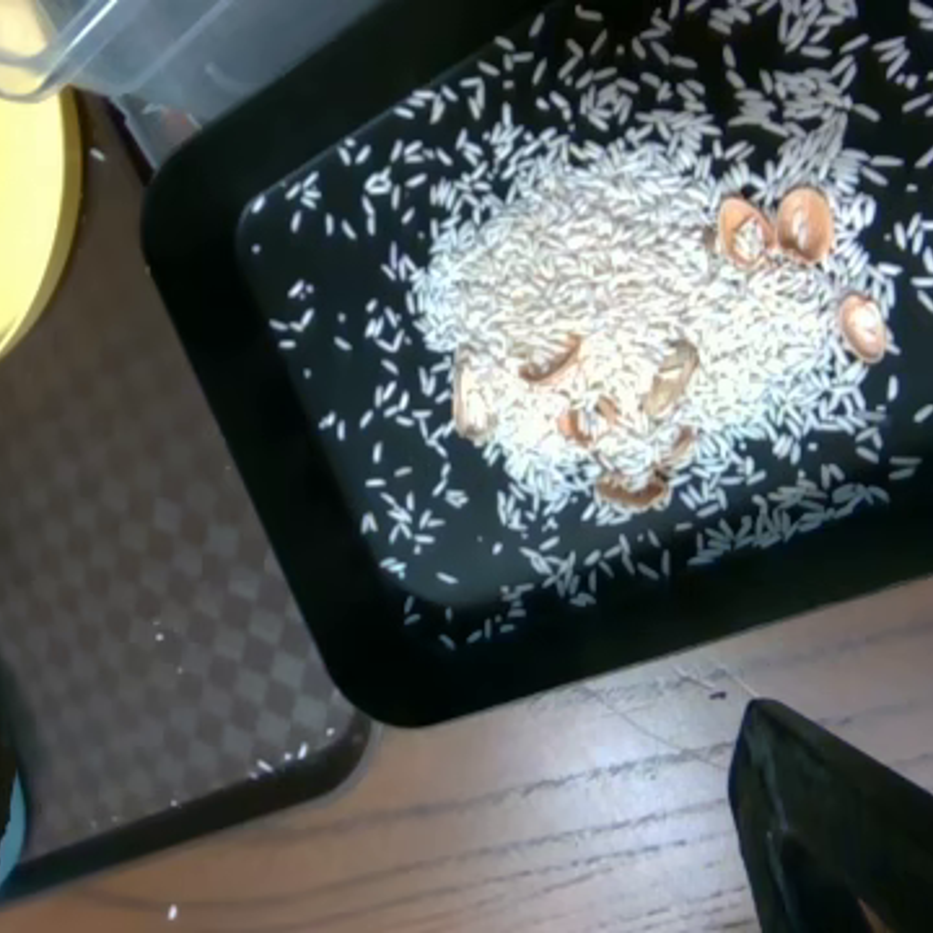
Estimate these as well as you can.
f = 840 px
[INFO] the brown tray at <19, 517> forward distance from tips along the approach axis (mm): 232
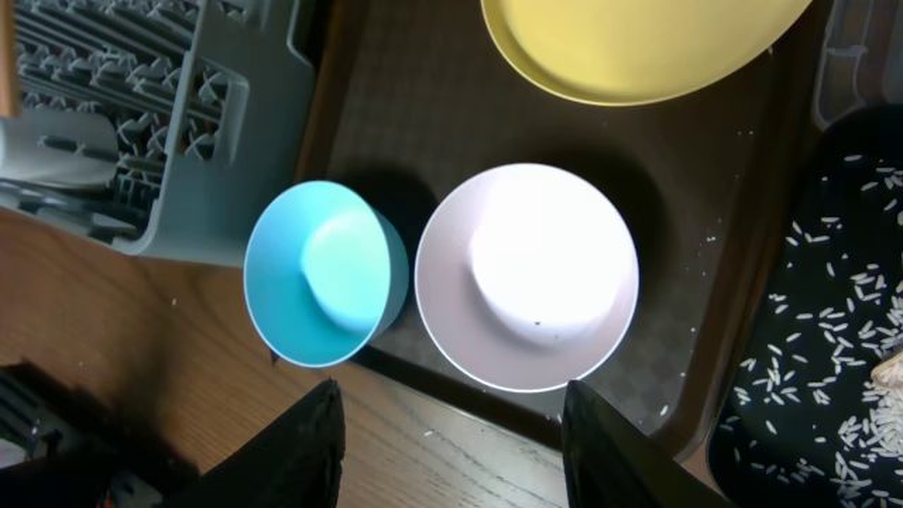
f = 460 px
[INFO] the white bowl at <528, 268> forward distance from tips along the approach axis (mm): 180
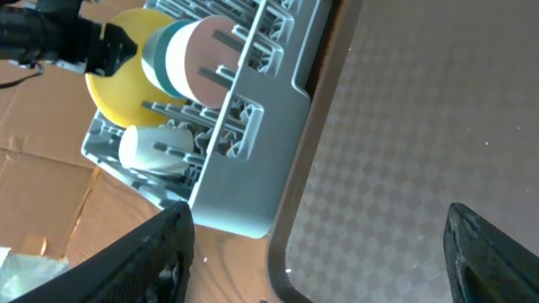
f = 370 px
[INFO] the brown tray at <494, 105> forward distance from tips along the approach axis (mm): 182
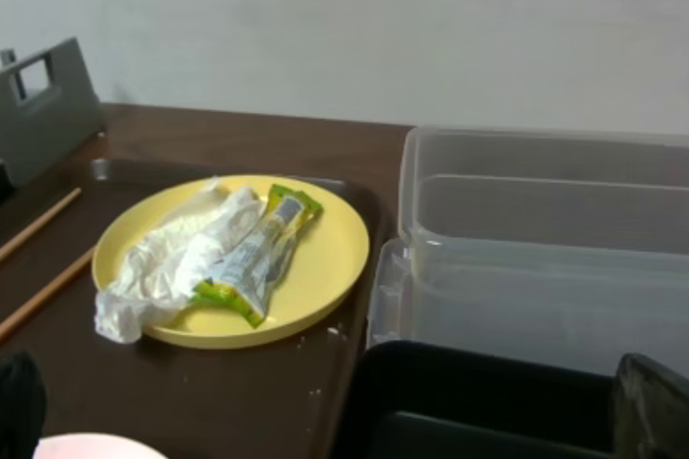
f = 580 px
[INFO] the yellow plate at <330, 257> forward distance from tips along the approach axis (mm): 265
